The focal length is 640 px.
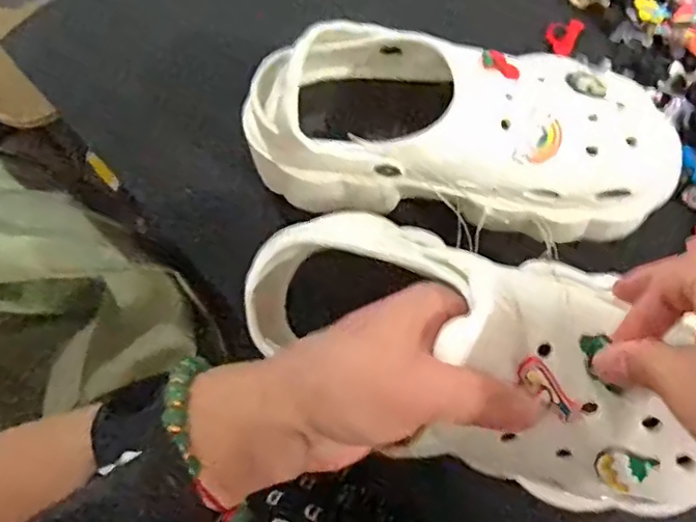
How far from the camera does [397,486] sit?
537 millimetres

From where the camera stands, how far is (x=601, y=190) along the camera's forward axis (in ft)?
1.188

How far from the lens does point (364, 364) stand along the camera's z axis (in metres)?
0.258

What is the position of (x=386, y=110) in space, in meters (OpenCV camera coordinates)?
(0.028, -0.109, 0.456)

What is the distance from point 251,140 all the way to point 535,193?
0.594ft

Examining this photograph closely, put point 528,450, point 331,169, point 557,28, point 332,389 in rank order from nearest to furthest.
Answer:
point 332,389 → point 528,450 → point 331,169 → point 557,28

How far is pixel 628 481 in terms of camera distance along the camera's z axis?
291mm

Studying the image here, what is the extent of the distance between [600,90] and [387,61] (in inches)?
5.58

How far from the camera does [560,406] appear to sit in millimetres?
288

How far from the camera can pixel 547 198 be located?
1.219 ft

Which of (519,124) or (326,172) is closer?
(519,124)

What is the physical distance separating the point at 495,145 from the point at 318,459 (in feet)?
0.613

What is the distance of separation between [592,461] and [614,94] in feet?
0.719

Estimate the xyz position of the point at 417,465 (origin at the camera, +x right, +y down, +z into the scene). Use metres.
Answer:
(0.059, 0.170, 0.544)

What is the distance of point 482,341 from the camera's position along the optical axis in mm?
271

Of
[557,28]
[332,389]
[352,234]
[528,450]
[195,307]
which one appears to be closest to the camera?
[332,389]

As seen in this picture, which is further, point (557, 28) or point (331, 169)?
point (557, 28)

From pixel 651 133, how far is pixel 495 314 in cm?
18.5

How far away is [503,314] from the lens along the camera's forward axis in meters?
0.271

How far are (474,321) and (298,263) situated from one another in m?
0.131

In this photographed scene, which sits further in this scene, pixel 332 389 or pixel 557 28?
pixel 557 28

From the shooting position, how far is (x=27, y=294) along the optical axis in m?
0.664

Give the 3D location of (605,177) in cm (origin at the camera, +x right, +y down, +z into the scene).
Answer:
(15.1, -4.8, 35.8)
